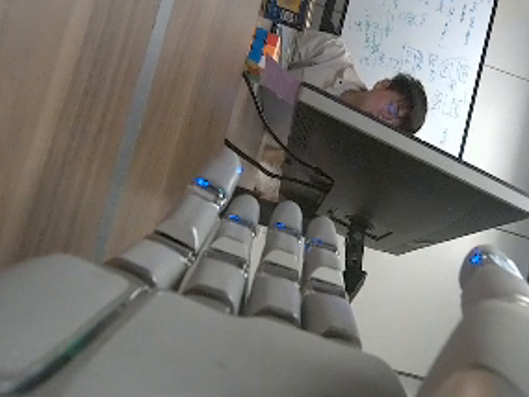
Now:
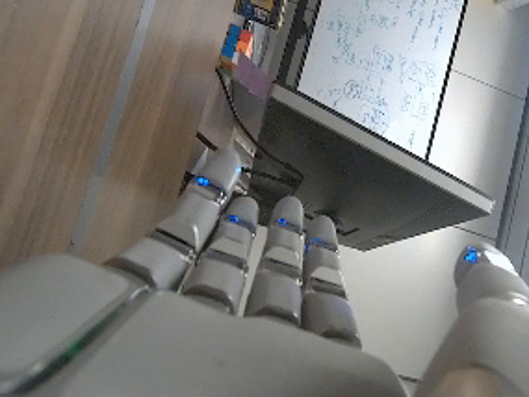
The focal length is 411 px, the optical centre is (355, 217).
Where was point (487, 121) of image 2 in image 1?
[522, 116]
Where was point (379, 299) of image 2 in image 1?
[413, 302]
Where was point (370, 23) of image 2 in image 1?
[398, 21]
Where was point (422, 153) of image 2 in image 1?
[455, 151]
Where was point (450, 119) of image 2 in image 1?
[484, 115]
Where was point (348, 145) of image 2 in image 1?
[379, 147]
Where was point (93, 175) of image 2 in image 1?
[111, 189]
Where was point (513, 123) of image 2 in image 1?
out of view
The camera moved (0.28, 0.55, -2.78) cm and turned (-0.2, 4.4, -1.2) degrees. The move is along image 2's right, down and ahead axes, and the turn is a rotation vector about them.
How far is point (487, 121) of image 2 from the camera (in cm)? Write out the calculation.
Same point in image 1: (522, 116)
Lens distortion: small, but non-square pixels can throw off triangulation
Depth ≈ 263.9 cm
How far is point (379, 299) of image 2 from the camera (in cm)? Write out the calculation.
Same point in image 1: (413, 302)
Lens distortion: small, but non-square pixels can throw off triangulation
Depth ≈ 245.4 cm
